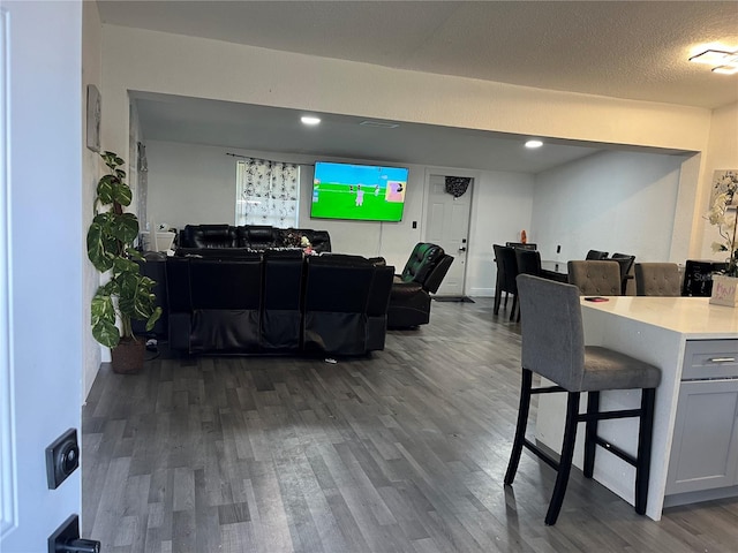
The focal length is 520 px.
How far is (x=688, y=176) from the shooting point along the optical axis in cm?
580

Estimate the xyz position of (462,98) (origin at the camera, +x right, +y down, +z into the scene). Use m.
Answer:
(0.85, -1.61, 4.71)

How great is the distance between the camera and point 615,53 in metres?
4.02

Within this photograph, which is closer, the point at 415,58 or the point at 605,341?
the point at 605,341

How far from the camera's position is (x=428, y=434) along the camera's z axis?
3166 millimetres

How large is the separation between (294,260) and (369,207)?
13.6 ft

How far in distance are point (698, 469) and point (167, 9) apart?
13.5 feet

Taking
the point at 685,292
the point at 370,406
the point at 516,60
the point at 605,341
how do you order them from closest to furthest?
the point at 605,341 → the point at 370,406 → the point at 516,60 → the point at 685,292

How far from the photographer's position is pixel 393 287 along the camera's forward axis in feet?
19.3

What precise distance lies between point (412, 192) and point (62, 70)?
807cm

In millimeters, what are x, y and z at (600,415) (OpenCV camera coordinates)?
(1005, 604, 2268)

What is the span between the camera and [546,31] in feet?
12.0

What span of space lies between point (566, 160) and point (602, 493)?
22.1 feet

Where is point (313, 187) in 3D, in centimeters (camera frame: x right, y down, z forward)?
(-86, -138, 804)

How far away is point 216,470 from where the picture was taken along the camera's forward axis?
8.51ft

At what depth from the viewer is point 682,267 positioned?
223 inches

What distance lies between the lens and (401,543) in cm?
210

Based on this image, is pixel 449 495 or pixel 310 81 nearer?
pixel 449 495

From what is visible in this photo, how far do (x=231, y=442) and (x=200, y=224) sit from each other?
5420mm

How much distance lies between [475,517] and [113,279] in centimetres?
287

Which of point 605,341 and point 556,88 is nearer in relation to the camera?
point 605,341

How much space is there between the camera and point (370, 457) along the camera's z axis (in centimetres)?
282

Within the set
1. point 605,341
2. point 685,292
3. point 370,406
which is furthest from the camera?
point 685,292
